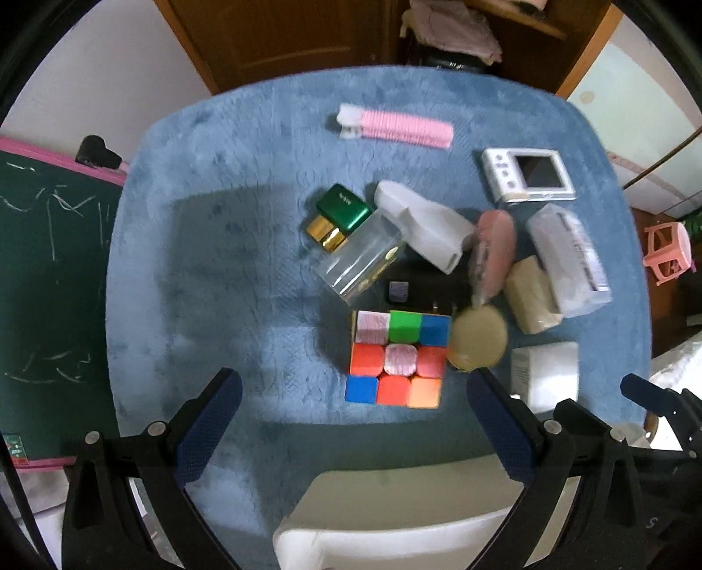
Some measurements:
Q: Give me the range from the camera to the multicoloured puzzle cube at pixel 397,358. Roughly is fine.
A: Roughly 143 mm.
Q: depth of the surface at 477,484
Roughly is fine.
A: Roughly 127 mm.
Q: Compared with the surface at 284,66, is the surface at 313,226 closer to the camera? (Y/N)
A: Y.
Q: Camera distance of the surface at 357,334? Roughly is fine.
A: Roughly 143 mm.
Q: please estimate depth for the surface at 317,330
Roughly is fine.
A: Roughly 199 mm.
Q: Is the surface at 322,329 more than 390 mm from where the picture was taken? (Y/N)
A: N.
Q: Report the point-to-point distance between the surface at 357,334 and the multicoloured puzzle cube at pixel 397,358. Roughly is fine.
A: Roughly 26 mm.
